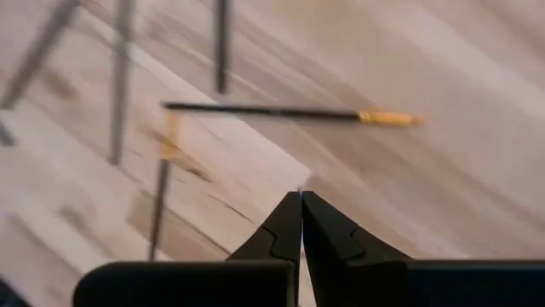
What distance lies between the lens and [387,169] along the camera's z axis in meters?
0.153

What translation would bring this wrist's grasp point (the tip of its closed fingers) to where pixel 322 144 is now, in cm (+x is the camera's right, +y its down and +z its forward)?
(1.5, -2.4, 5.3)

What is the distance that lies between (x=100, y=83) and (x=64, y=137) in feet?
0.213

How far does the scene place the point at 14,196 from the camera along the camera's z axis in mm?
266

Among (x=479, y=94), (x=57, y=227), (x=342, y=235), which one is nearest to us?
(x=342, y=235)

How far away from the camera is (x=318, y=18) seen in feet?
0.483

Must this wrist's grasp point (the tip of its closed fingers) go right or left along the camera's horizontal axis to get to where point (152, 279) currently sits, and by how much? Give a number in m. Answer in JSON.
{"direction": "left", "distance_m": 0.027}

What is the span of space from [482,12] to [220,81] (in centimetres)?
13.9

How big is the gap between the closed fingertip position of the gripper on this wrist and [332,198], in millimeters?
63

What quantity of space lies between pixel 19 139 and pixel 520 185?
0.369 meters

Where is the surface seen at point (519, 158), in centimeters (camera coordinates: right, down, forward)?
(11.7, 0.2, 13.3)

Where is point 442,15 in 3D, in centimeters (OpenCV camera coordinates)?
(7.8, -6.5, 13.0)

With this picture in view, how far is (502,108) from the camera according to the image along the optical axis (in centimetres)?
13.1

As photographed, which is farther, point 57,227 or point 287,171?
point 57,227

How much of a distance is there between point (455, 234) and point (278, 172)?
10.4 centimetres

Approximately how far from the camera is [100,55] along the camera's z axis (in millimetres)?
197

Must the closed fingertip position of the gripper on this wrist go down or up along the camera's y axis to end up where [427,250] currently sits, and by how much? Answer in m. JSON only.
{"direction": "down", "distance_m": 0.037}

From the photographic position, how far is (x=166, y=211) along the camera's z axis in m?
0.210

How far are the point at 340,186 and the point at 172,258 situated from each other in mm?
148

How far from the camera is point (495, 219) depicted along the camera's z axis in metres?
0.142

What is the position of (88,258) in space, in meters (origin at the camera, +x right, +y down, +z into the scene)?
(-0.175, 0.097, 0.252)

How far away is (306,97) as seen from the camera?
15.9cm

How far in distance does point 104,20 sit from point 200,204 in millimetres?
144

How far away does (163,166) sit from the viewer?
202mm

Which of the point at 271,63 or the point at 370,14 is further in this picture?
the point at 271,63

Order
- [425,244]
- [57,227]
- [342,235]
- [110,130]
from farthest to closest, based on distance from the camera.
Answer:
[57,227] > [110,130] > [425,244] > [342,235]
